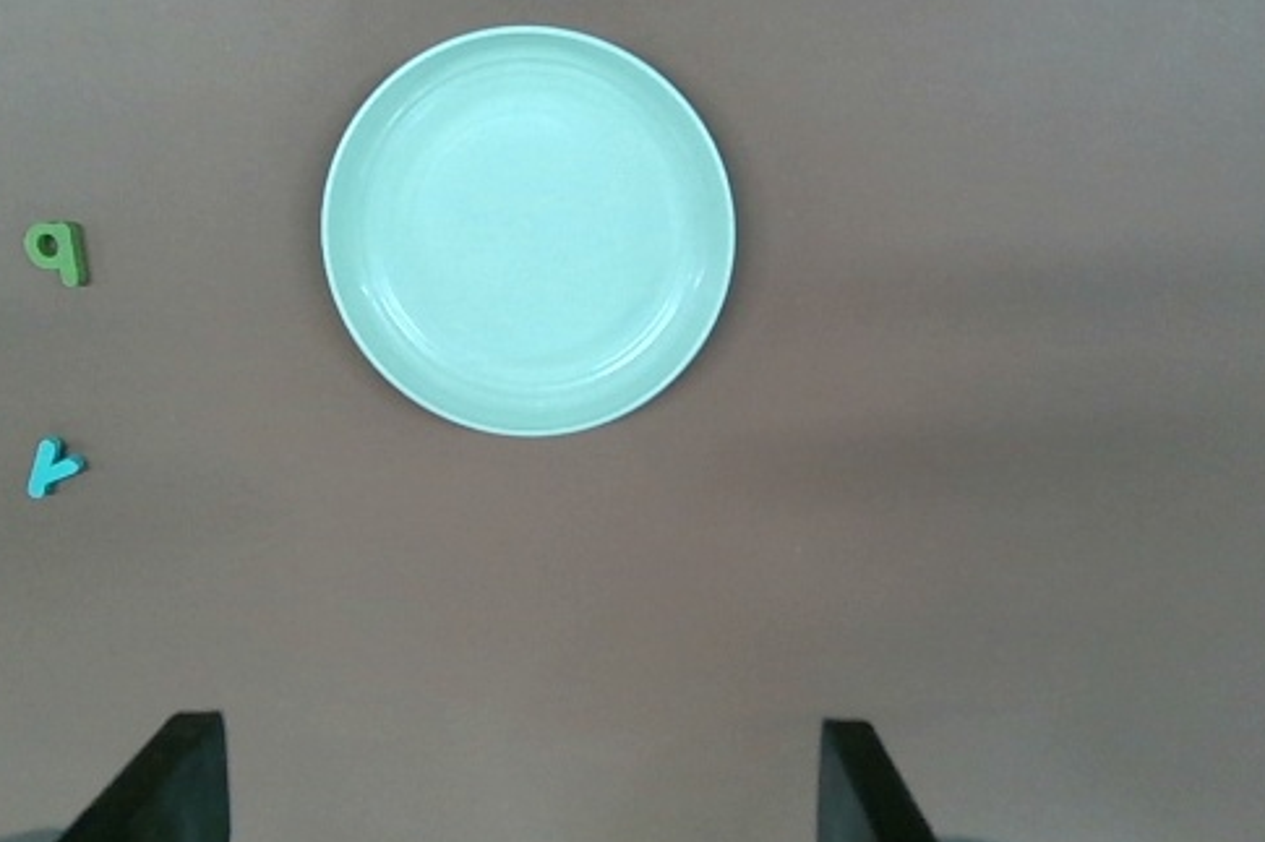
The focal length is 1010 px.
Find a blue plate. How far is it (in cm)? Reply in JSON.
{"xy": [530, 228], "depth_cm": 50.5}
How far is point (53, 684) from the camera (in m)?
0.581
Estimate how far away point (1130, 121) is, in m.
0.495
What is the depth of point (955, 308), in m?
0.521
